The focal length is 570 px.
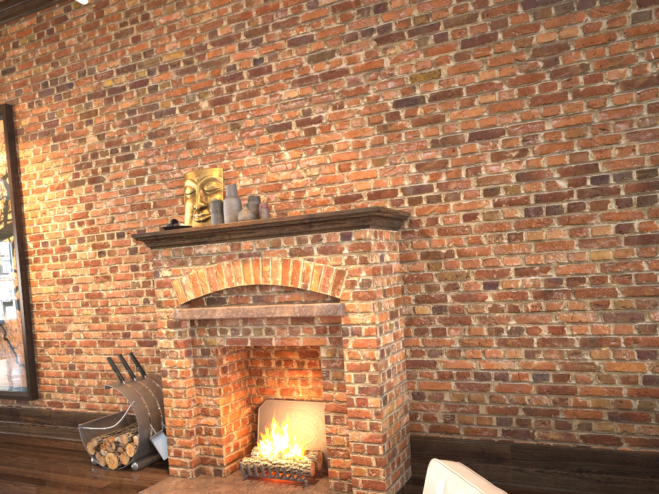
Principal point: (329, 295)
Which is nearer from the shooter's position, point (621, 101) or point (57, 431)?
point (621, 101)

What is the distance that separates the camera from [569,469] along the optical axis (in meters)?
3.67

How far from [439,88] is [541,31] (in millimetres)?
702

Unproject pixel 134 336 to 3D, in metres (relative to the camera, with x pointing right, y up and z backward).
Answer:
(-1.80, -0.37, -5.25)

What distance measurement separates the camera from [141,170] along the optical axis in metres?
5.08

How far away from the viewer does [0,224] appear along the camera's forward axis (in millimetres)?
5894

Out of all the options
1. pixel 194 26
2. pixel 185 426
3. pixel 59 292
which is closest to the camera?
pixel 185 426

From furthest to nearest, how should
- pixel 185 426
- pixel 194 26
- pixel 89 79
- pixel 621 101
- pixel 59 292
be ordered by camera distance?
pixel 59 292, pixel 89 79, pixel 194 26, pixel 185 426, pixel 621 101

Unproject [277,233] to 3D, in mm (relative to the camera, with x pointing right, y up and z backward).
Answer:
(-350, 418, -3851)

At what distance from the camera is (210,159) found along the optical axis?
4740 millimetres

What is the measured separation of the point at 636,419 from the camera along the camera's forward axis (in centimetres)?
350

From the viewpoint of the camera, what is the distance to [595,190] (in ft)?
11.5

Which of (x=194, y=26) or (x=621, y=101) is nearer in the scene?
(x=621, y=101)

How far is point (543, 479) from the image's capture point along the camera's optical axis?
3740mm

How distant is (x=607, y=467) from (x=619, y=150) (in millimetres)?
1956

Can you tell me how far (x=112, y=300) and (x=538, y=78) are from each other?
13.2ft

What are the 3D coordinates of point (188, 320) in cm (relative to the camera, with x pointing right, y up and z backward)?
(-108, -19, -437)

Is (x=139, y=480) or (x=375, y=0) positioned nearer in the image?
(x=375, y=0)

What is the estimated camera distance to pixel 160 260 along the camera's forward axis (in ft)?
14.3

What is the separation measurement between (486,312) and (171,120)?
10.1 ft

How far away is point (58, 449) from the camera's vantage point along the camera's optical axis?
213 inches

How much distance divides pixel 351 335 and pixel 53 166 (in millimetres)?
3715

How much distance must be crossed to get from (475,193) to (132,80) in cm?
323
